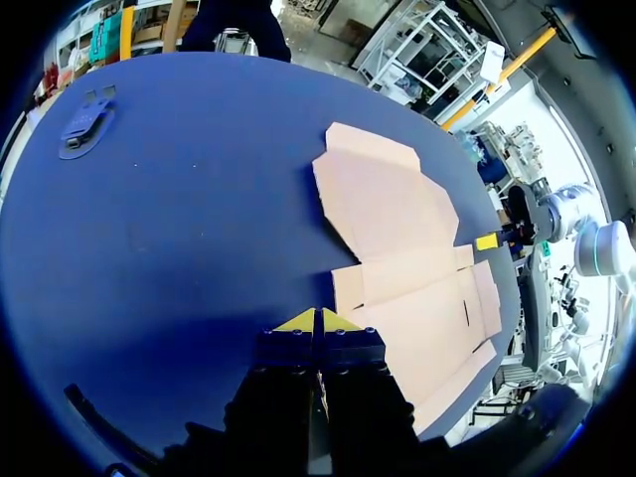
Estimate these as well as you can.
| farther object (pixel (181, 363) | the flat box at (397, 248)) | The flat box at (397, 248) |
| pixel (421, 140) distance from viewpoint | 0.394 metres |
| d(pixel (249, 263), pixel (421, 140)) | 0.434 metres |
